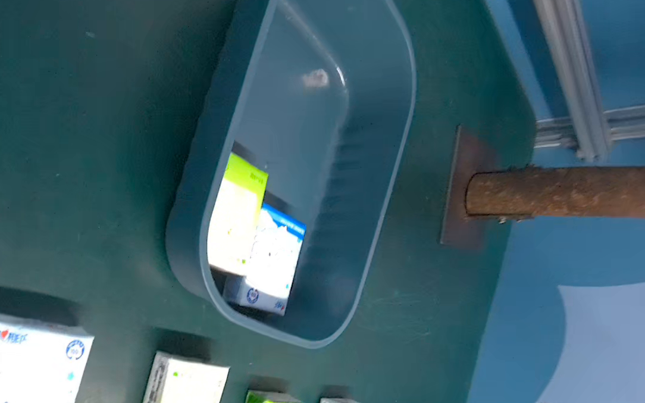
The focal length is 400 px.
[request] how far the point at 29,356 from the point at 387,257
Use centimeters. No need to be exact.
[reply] 38 centimeters
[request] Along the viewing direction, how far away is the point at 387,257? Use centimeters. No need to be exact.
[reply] 48 centimeters
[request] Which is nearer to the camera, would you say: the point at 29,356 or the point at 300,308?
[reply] the point at 29,356
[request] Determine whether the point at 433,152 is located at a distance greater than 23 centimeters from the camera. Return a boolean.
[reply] true
